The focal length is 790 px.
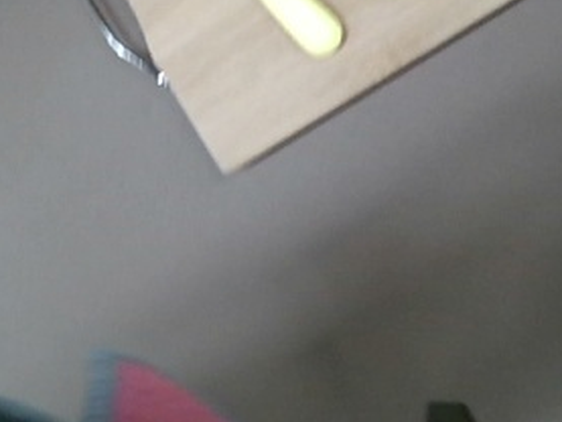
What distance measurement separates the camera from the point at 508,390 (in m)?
0.432

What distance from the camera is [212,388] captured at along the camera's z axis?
0.480 metres

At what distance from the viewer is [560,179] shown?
400 millimetres

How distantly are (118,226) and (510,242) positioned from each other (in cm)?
22.5

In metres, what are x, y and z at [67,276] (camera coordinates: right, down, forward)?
(-0.133, 0.040, 0.491)

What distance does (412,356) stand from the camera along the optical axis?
442mm

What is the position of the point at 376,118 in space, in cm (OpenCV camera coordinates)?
(5.0, -5.0, 41.8)

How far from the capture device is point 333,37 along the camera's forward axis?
39.9cm

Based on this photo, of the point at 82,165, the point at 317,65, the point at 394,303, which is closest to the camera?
the point at 317,65

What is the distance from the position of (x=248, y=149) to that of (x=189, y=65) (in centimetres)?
5.7

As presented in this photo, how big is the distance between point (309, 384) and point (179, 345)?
81 millimetres

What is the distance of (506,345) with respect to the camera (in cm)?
42.7

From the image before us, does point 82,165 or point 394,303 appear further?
point 82,165

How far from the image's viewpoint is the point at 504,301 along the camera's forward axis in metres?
0.422

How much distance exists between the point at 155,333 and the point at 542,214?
0.234 metres

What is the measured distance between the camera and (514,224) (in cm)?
41.2

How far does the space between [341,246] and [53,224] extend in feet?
0.593

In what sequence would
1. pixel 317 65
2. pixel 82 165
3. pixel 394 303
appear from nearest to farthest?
1. pixel 317 65
2. pixel 394 303
3. pixel 82 165

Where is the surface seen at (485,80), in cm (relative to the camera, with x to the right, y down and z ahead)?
(10.4, -6.7, 39.9)

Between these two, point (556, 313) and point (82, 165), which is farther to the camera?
point (82, 165)

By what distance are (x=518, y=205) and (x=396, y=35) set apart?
0.353ft

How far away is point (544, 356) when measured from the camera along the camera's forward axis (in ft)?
1.387

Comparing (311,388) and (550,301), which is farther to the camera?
(311,388)
